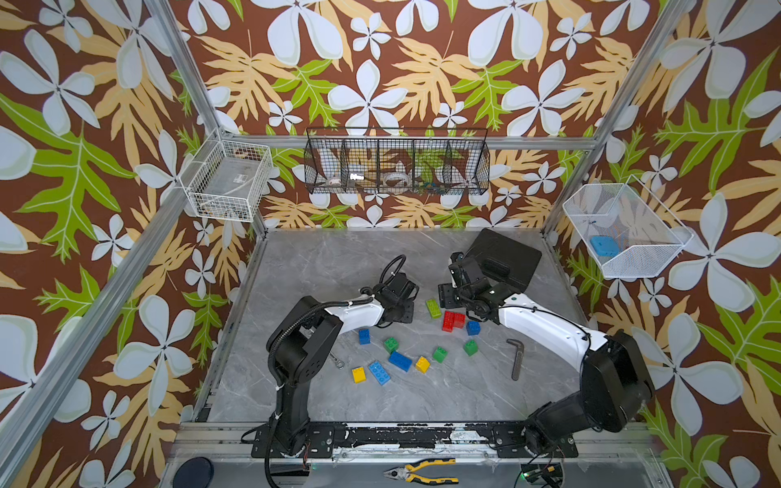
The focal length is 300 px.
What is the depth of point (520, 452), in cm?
74.0
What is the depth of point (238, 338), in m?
0.947
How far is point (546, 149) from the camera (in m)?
0.988
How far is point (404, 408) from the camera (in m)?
0.812
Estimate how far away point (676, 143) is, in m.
0.696
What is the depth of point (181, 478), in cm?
69.5
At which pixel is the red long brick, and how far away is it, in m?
(451, 321), 0.949 m
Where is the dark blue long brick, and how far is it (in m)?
(404, 362), 0.877 m
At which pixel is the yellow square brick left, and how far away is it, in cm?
(359, 375), 84.7 cm
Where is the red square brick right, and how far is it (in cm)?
(459, 319), 93.9 cm
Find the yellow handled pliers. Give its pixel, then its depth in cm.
(407, 471), 70.6 cm
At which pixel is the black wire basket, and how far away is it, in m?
(419, 161), 0.978 m
